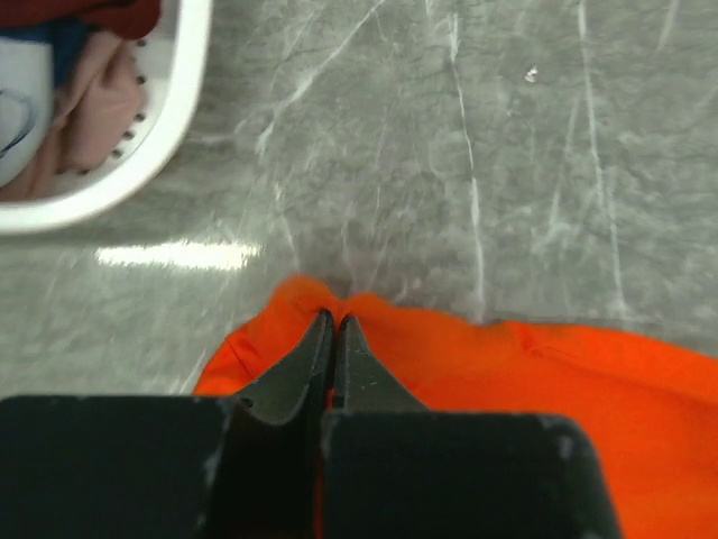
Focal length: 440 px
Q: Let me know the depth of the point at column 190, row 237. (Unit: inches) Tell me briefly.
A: About 10.3 inches.
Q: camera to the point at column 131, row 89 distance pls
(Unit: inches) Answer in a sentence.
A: I'd say 9.2 inches.
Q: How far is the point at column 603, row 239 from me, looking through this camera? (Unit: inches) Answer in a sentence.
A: I'd say 12.4 inches.
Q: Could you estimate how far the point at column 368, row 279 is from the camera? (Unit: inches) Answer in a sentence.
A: It's 11.1 inches away.
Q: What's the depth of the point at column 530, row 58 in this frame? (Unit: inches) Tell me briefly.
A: Estimated at 11.9 inches.
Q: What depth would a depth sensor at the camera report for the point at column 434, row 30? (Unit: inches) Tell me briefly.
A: Around 11.3 inches.
